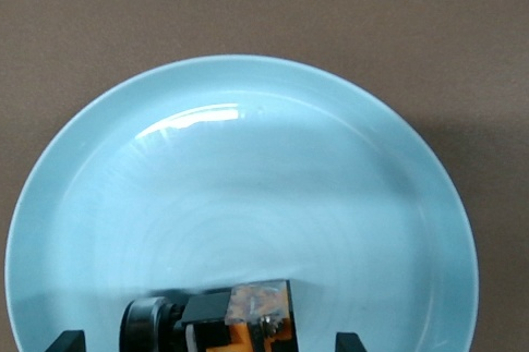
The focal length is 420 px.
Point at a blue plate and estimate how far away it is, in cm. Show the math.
Location: (223, 170)
Endpoints: (7, 254), (475, 254)
Span in the image = 475 - 7 = 468 px
Physical span ~ 17.9 cm
Depth = focal length * physical span / span in the image = 420 * 17.9 / 468 = 16.1 cm
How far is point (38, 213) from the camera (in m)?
0.17
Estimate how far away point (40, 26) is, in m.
0.17
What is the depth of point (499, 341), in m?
0.18
